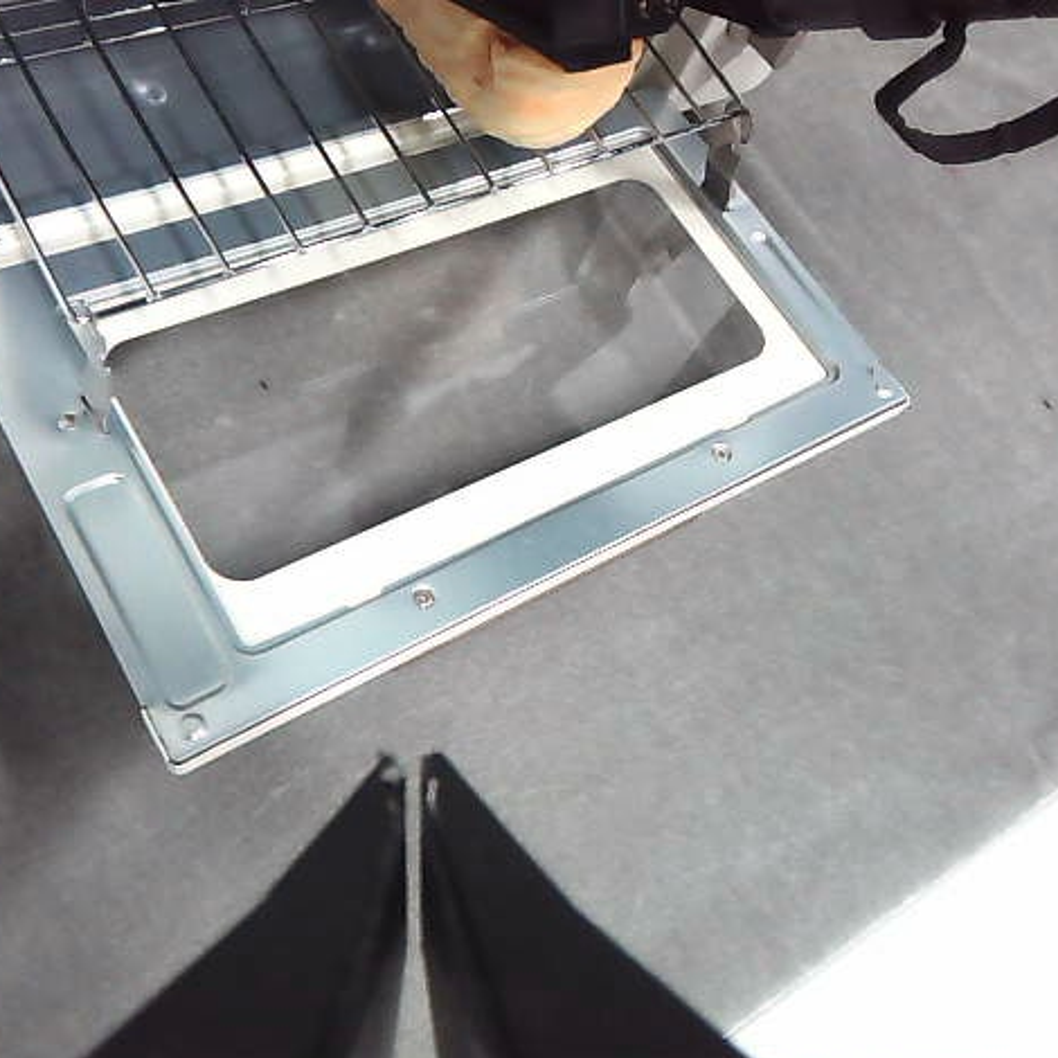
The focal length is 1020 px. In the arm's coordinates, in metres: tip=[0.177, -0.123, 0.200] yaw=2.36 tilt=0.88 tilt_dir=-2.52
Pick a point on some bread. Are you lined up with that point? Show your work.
Bread: pixel (523, 95)
Where the gripper would land if lowered straight down: (290, 947)
Offset right in the picture ≈ 0.051 m
Offset up in the picture ≈ 0.235 m
Picture right, in the arm's axes = (cos(yaw), sin(yaw)) = (cos(2.36), sin(2.36)) = (-0.710, 0.704)
Picture up, in the arm's axes = (-sin(yaw), cos(yaw)) = (-0.704, -0.710)
Move = offset right * picture right + offset up * picture up = 0.051 * (-0.710, 0.704) + 0.235 * (-0.704, -0.710) = (-0.202, -0.131) m
Target = tip + move = (0.177, -0.123) + (-0.202, -0.131) = (-0.025, -0.254) m
Length of the move = sqrt((-0.202)^2 + (-0.131)^2) = 0.241 m
Lined up (within 0.02 m)? 0.241 >= 0.02, so no
